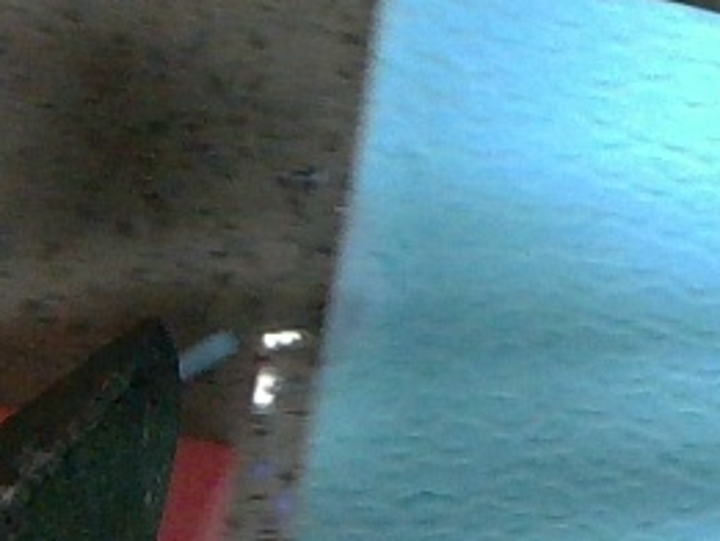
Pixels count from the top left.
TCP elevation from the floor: 6.9 cm
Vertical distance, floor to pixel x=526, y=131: 6.2 cm
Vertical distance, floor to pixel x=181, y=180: 0.0 cm
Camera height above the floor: 16.6 cm
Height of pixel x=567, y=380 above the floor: 6.3 cm
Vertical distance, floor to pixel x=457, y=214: 6.2 cm
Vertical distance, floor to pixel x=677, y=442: 6.3 cm
